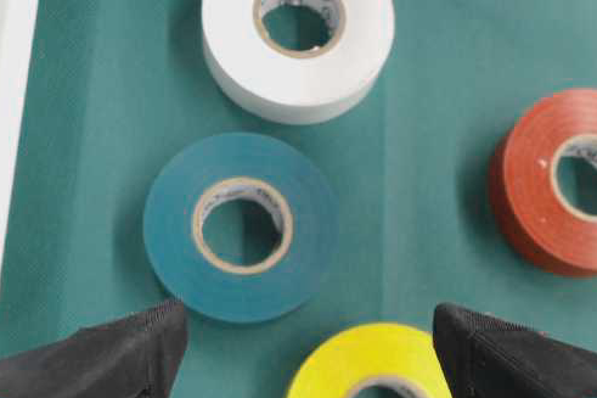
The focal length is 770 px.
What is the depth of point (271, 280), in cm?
28.1
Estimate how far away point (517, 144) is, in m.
0.303
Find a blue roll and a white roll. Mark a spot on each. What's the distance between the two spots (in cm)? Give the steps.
Blue roll: at (225, 167), depth ≈ 28.8 cm
White roll: at (280, 84), depth ≈ 29.5 cm
Difference in the image plane ≈ 3.8 cm
Depth difference = 29.5 - 28.8 = 0.7 cm
Distance = sqrt(difference in the image plane^2 + depth difference^2) = sqrt(3.8^2 + 0.7^2) = 3.9 cm
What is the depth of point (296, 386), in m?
0.274
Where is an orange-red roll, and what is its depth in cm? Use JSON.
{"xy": [590, 124], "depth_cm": 30.8}
